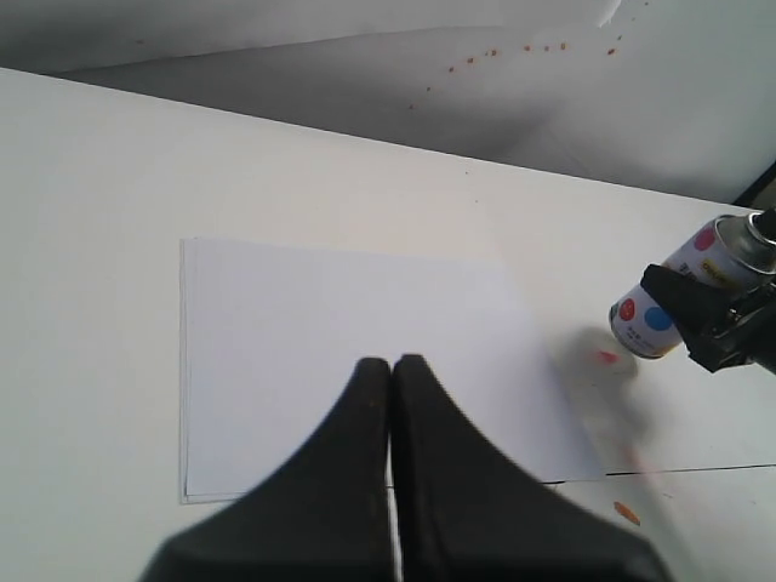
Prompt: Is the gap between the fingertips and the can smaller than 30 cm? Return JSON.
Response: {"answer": false}

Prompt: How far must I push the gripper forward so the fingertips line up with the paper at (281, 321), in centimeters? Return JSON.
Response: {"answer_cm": 30.0}

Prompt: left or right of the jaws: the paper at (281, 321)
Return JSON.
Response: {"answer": "left"}

